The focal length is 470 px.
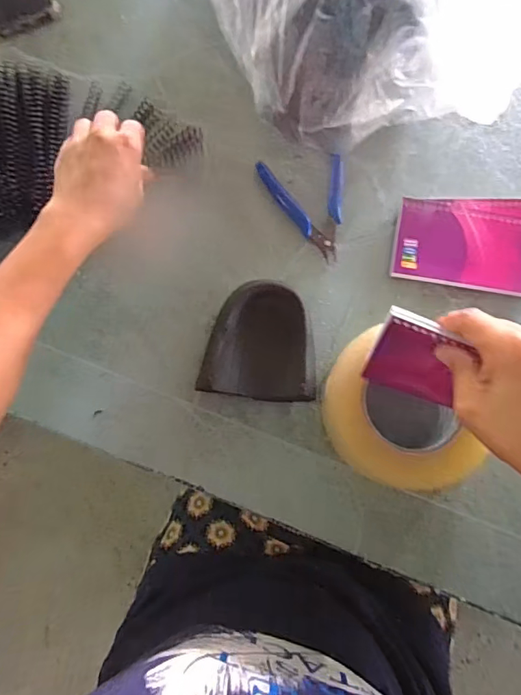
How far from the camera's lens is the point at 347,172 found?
1.535ft

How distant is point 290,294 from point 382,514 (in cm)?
20.3

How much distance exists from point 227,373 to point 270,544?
0.786 feet

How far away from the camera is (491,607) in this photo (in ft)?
1.25

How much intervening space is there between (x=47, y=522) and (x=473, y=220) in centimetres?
129.2

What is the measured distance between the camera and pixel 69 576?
1250 mm

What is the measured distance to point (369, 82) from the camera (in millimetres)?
420

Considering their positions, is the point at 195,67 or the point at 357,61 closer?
the point at 357,61

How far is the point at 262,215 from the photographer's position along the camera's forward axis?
0.46m

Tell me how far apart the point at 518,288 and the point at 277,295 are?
21.9 cm

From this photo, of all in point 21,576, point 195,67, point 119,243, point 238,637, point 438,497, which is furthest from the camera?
point 21,576

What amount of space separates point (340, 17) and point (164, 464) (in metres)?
0.44

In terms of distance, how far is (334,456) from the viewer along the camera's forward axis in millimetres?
408

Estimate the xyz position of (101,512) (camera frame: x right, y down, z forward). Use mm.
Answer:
(-444, 460, 1310)

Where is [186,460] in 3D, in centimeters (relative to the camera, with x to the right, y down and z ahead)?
(-6.5, 9.8, 41.0)

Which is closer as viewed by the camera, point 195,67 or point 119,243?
point 119,243

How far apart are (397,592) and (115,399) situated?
0.36m

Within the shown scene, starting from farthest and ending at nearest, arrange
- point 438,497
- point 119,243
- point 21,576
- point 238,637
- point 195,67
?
point 21,576, point 195,67, point 119,243, point 438,497, point 238,637

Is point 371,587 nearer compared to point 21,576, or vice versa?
point 371,587

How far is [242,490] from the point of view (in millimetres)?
404

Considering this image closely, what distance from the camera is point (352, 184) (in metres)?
0.46

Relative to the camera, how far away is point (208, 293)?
0.44 meters

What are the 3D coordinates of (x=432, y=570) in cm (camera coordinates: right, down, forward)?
(14.2, 18.5, 38.9)
